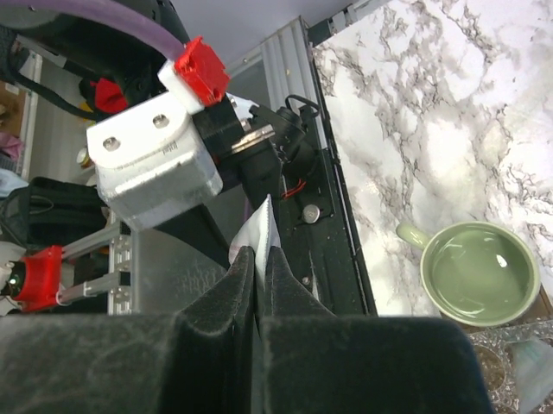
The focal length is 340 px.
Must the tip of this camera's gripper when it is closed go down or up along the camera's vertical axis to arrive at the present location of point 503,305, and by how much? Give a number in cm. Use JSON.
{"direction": "down", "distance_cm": 7.7}

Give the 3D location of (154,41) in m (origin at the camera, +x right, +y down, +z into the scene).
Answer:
(-0.040, -0.054, 0.108)

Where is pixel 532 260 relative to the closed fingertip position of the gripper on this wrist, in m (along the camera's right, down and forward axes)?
(0.212, 0.022, 0.123)

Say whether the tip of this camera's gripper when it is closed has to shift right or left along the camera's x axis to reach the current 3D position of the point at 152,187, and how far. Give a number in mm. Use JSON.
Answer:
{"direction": "left", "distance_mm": 39}

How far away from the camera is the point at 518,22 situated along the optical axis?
16.60 inches

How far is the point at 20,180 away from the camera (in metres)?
1.68

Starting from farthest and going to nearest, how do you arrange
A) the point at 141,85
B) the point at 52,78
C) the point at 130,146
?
the point at 52,78 > the point at 141,85 > the point at 130,146

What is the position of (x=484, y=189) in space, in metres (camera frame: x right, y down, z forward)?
(0.246, -0.024, 0.403)

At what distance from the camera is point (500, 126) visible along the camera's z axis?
0.41 m

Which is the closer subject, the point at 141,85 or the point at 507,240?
the point at 141,85

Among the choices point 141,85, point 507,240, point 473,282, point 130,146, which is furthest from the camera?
point 473,282

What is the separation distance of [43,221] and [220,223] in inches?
49.30

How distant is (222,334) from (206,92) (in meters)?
0.08

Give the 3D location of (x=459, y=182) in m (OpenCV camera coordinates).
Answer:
(0.225, -0.034, 0.420)

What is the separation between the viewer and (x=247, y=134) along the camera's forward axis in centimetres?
18.5

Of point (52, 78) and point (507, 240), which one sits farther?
point (52, 78)

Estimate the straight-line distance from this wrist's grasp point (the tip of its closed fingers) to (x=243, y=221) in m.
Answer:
0.45

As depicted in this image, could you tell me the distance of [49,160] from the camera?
2.14 m

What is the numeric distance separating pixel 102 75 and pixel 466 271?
0.38m

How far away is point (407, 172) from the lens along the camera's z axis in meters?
0.46

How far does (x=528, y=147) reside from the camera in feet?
1.27

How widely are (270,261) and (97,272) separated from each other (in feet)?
2.76

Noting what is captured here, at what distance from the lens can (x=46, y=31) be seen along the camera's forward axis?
135mm

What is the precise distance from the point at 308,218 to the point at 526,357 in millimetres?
322

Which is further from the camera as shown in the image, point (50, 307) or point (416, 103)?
point (50, 307)

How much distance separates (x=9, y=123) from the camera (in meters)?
1.78

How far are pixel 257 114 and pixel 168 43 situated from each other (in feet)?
1.08
